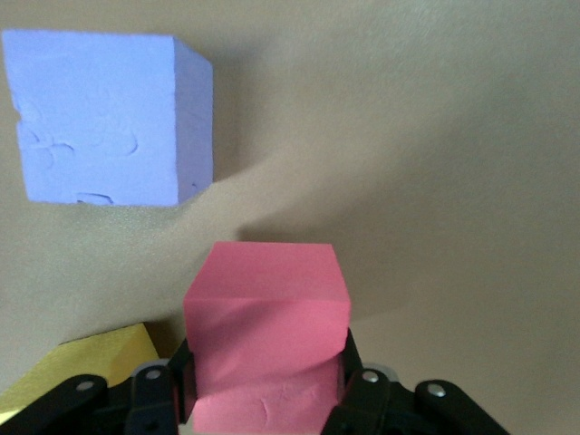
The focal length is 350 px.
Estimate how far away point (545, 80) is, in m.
0.17
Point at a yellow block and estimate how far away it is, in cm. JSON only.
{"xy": [110, 355], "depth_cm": 18.2}
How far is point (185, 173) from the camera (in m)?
0.14
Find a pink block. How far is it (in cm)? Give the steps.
Pixel: (266, 305)
Endpoints: (188, 337), (345, 337)
Apparent size = 345 - 188 = 157 px
Physical size: about 5.8 cm
Distance from the camera = focal length * physical size / apparent size = 350 * 5.8 / 157 = 12.9 cm
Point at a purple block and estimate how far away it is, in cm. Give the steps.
Pixel: (113, 129)
Endpoints: (107, 34), (107, 204)
Apparent size = 204 - 34 = 170 px
Physical size: about 5.9 cm
Distance from the camera = focal length * physical size / apparent size = 350 * 5.9 / 170 = 12.1 cm
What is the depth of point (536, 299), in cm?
20.5
